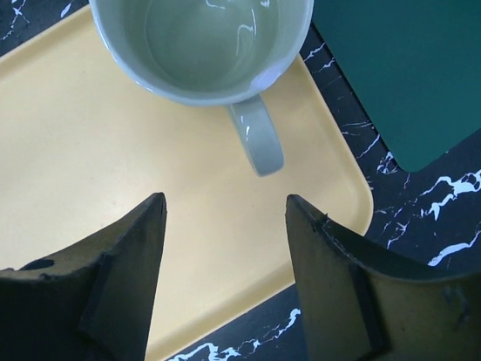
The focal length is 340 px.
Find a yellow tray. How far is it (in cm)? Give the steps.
Location: (60, 145)
Edge pixels: (48, 32), (223, 323)
Span in the image = √((223 − 48)² + (323 − 32)²) = 340 px
Physical span ≈ 22.6 cm
Depth = focal length × physical span / span in the image = 340 × 22.6 / 340 = 22.6 cm
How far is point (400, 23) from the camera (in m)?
0.227
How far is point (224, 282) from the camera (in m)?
0.243
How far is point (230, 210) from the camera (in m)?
0.236
